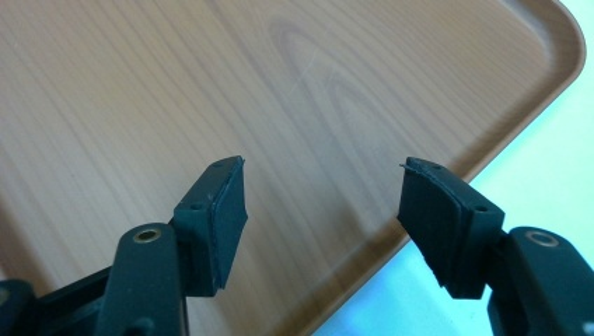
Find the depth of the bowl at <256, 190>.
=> not in frame
tray visible?
=> yes
